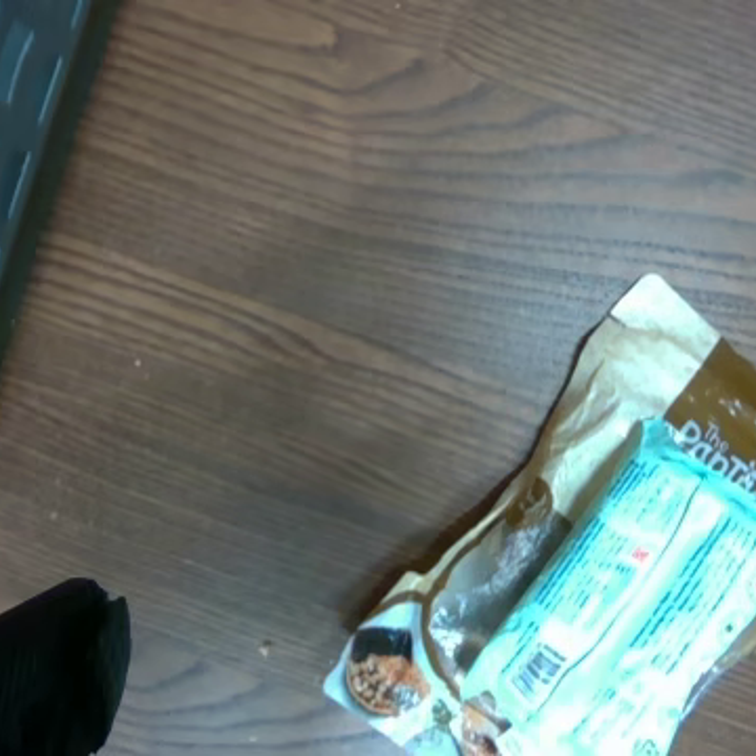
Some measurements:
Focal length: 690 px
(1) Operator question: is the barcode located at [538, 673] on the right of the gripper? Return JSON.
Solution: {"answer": true}
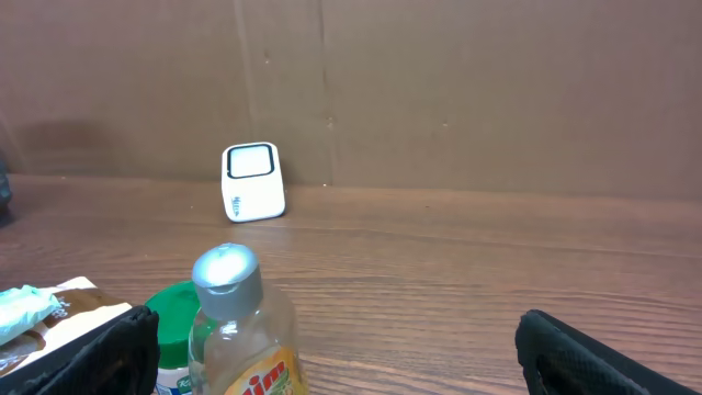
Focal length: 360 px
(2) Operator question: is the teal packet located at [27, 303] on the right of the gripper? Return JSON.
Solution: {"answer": false}
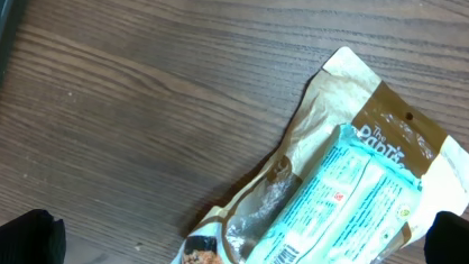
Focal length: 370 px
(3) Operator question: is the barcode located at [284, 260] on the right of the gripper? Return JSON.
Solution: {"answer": true}
